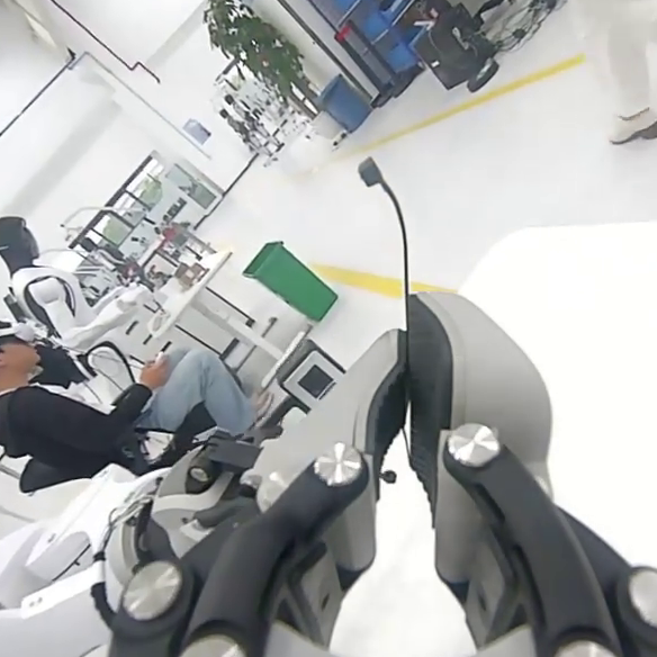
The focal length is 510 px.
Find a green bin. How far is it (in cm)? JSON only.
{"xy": [273, 266], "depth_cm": 263.2}
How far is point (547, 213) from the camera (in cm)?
193.7
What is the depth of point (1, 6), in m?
5.512
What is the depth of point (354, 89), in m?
5.033
